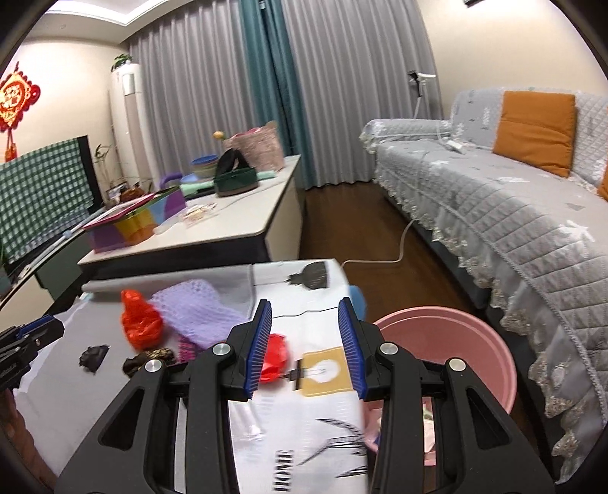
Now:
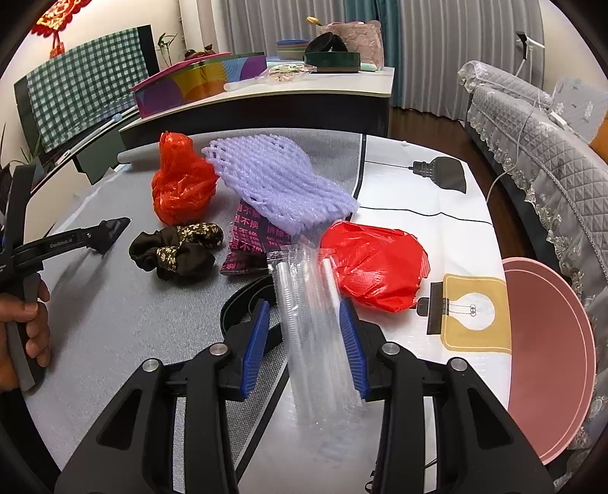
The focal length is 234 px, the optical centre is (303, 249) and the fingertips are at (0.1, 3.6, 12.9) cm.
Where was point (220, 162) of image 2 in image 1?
[162, 310]
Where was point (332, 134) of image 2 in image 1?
[231, 269]
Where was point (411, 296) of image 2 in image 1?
[277, 372]
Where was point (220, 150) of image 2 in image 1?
[160, 301]
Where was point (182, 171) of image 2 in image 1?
[140, 315]
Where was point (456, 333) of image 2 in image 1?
[311, 386]
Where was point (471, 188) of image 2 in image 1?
[334, 280]
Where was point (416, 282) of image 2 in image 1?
[279, 364]
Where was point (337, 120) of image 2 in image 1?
[235, 253]
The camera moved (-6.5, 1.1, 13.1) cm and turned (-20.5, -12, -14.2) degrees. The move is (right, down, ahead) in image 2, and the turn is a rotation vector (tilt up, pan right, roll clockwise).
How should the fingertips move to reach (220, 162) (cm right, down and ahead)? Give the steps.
Same point in image 1: (162, 310)
Lens distortion: too large to triangulate
Depth ≈ 18.9 cm
Right of the camera ≈ -7.4 cm
Down from the camera ≈ -7.7 cm
Offset = (right, down, depth) − fingertips = (-7.4, -7.7, 18.9) − (0.1, 3.6, 12.9) = (-7.5, -11.3, 6.0) cm
Between the fingers? no
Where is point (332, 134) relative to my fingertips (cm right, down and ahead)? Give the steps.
Same point in image 1: (231, 269)
Lens distortion: too large to triangulate
Depth ≈ 25.0 cm
Right of the camera ≈ 3.4 cm
Down from the camera ≈ -13.5 cm
Offset = (right, down, depth) − fingertips = (3.4, -13.5, 25.0) − (0.1, 3.6, 12.9) = (3.3, -17.1, 12.1) cm
Between the fingers? no
